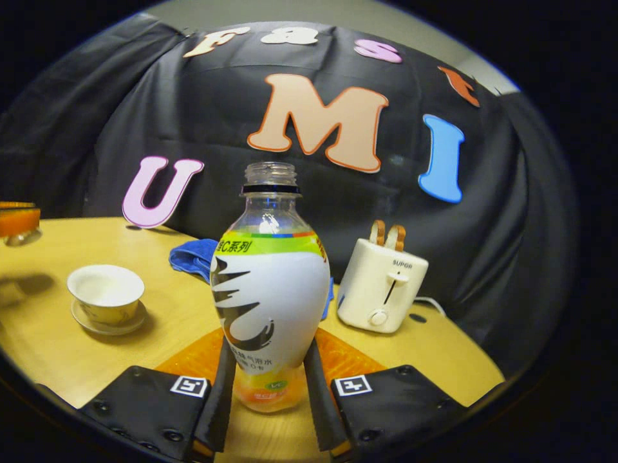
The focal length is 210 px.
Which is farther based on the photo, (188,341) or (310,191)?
(310,191)

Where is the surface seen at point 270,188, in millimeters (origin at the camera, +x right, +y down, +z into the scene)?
(-17, -22, 88)

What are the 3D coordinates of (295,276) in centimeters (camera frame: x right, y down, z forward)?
(-0.5, 2.0, 7.8)

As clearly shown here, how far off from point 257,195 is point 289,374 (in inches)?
4.42

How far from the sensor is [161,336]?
0.156 meters

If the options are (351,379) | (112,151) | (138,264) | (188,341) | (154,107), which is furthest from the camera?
(154,107)

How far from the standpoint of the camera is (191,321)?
0.210 m

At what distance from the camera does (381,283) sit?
30.0cm

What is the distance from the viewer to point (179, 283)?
298mm

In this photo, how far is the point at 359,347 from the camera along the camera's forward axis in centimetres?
26.3

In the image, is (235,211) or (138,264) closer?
(138,264)

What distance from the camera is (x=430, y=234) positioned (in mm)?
502

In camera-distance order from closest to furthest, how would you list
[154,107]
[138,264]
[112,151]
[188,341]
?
[188,341]
[138,264]
[112,151]
[154,107]

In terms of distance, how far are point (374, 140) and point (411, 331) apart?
0.523 meters

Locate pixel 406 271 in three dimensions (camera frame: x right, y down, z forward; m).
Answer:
(0.154, 0.068, 0.289)

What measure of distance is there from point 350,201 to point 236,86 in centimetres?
55.2

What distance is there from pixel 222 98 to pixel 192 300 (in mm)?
658

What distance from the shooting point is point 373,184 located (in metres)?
0.507

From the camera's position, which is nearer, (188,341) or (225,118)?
(188,341)

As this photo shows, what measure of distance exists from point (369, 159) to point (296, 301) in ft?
1.674

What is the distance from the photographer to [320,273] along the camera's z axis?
87 millimetres

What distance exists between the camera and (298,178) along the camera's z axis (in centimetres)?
52.3

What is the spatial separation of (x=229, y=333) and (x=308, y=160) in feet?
1.663
